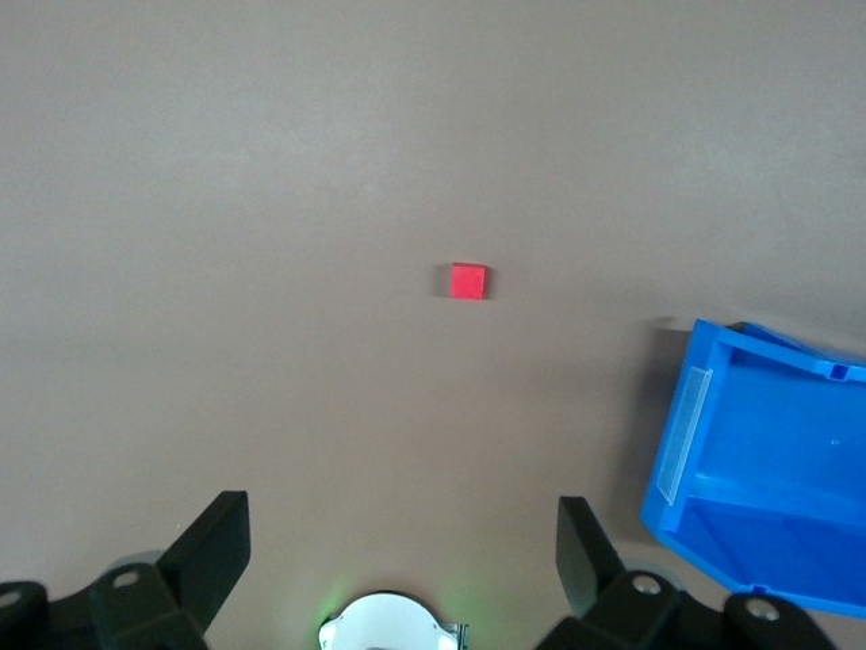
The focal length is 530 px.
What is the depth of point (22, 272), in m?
0.612
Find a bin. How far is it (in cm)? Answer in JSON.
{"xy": [758, 459], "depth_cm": 61.7}
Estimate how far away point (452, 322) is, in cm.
59.6
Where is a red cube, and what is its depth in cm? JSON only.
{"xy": [467, 282], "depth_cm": 56.4}
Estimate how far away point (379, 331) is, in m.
0.604
